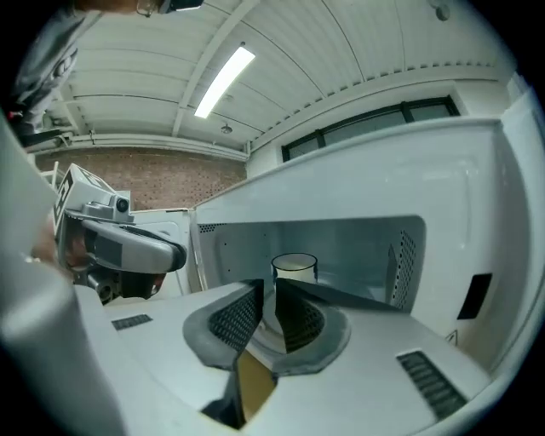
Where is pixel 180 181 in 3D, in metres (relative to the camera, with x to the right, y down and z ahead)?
(-1.854, -0.736, 2.316)

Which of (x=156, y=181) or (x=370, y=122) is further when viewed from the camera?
(x=156, y=181)

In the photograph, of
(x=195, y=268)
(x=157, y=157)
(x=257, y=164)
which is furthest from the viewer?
(x=257, y=164)

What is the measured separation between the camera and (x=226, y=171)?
10.125ft

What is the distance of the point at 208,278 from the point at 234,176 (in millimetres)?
3350

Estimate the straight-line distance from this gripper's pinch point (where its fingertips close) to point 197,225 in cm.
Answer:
17.1

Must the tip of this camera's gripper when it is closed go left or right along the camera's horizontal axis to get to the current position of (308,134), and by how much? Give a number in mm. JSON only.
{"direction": "right", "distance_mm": 837}

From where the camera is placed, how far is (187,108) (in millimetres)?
1443

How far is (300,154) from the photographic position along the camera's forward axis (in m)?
2.722

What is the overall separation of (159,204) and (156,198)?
13.3cm

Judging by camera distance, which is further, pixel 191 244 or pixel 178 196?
pixel 178 196

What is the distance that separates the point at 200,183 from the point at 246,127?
5.226ft

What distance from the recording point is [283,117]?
2225 mm

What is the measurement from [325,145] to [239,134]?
1929 millimetres

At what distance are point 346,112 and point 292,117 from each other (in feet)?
3.348

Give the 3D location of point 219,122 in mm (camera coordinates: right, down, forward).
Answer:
(-1001, -1876, 2102)

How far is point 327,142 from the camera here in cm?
225.1

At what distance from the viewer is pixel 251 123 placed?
7.652 feet

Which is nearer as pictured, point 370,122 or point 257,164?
point 370,122

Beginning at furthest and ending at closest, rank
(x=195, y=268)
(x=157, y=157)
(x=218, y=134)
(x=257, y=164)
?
(x=257, y=164) > (x=218, y=134) > (x=157, y=157) > (x=195, y=268)

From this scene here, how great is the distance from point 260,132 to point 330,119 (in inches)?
61.58

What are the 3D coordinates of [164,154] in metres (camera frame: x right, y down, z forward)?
(-2.157, -1.284, 2.043)

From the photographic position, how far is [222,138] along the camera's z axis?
267.3cm

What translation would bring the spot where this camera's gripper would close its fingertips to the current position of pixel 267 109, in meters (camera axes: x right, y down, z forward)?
(-0.033, -2.031, 1.845)

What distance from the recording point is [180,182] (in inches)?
90.72

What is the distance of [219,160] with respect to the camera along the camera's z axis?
2931mm

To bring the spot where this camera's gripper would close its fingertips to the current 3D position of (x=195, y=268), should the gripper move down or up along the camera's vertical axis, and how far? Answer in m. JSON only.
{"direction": "down", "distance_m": 0.046}
